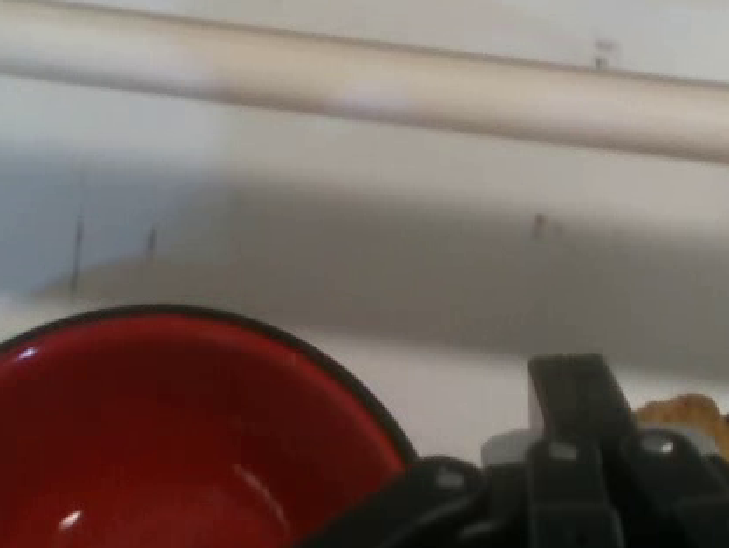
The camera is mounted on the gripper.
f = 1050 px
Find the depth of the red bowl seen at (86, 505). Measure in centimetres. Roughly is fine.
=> 31 centimetres.
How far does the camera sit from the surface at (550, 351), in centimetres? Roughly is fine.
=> Looks like 34 centimetres.
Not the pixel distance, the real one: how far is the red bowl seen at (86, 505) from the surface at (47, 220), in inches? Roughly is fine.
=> 4 inches
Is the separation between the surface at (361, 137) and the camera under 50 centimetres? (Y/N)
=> Y
